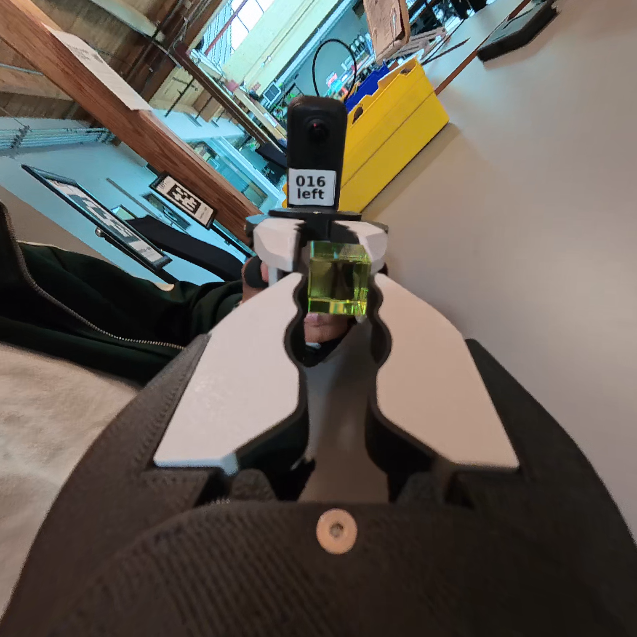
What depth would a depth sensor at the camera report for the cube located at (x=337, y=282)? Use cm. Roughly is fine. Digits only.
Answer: 13
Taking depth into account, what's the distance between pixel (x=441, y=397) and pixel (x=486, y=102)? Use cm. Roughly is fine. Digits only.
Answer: 51
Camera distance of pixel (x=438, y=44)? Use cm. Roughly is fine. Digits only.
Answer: 103
